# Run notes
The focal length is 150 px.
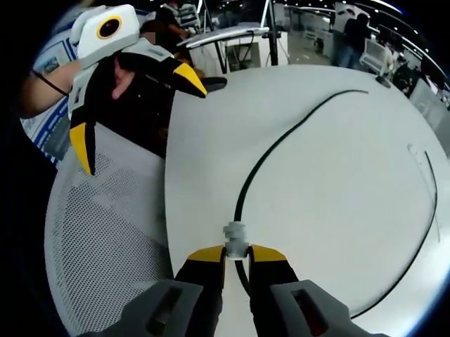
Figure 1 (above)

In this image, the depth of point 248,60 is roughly 198.0 centimetres.
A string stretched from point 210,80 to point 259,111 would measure 18.1 centimetres.
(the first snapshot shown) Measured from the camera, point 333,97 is 27.9 centimetres away.
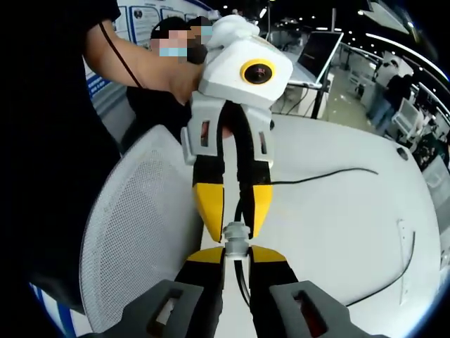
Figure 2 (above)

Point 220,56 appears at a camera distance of 8.3 centimetres.
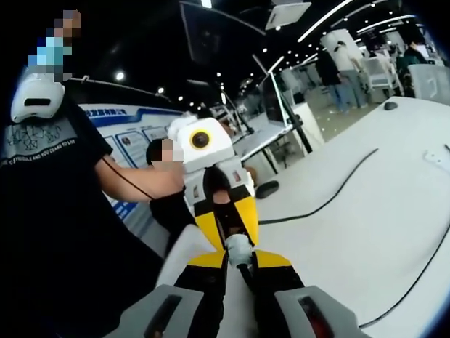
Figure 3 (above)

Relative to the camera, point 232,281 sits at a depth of 29.4 centimetres.
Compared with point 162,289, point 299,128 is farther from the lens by 64.1 centimetres.
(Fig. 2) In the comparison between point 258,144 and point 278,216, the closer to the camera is point 258,144.
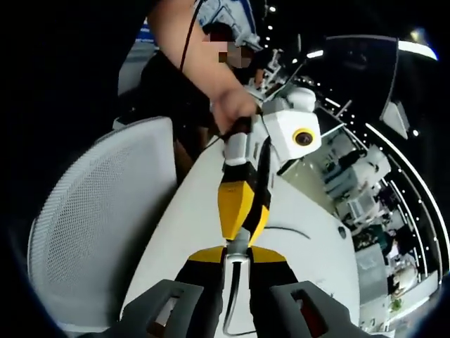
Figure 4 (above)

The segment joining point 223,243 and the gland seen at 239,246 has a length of 24.9 centimetres.
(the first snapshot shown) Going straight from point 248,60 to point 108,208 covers 275.9 centimetres.
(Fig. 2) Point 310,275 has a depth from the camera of 20.6 centimetres.
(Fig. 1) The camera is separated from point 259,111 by 28.1 centimetres.
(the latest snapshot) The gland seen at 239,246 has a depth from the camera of 10.7 centimetres.
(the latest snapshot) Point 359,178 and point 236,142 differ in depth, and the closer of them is point 236,142.
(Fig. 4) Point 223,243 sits 32.9 centimetres from the camera.
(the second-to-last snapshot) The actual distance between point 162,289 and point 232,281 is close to 32.6 centimetres.
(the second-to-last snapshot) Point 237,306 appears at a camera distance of 22.6 centimetres.
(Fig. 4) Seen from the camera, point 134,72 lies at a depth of 80.0 centimetres.
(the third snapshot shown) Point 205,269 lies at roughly 7.4 centimetres from the camera.
